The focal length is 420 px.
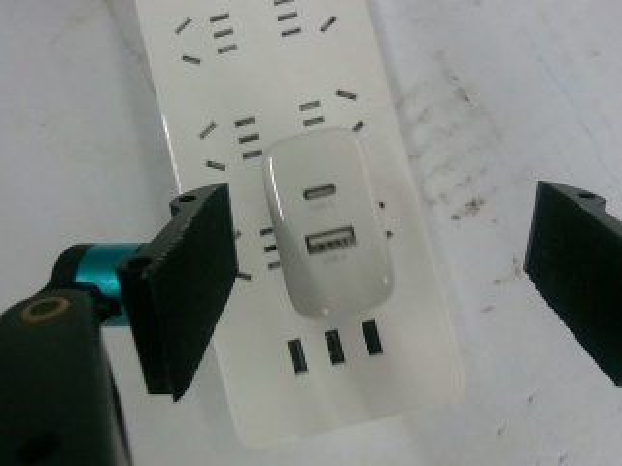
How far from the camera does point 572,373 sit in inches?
6.72

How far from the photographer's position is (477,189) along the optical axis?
0.179 meters

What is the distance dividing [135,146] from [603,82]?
211mm

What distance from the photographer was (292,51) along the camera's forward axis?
16.1 centimetres

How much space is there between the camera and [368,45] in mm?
158

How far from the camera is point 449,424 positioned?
0.175 meters

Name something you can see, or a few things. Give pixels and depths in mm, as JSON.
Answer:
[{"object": "white power strip", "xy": [230, 88], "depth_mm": 163}, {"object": "white USB charger", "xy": [325, 222], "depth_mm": 156}]

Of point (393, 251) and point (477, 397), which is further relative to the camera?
point (477, 397)

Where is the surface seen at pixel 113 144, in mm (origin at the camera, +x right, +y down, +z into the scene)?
(-88, -40, 198)

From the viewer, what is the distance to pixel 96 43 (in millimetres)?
202

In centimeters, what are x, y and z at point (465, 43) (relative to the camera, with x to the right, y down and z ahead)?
(6.9, -8.5, 18.4)

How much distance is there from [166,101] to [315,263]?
84 millimetres

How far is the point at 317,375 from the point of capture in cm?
15.3

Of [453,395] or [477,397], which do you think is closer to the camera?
[453,395]

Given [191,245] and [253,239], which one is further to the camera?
[253,239]

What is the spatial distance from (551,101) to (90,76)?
0.208 m

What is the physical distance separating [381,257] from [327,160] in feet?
0.135

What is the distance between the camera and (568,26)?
7.06 inches
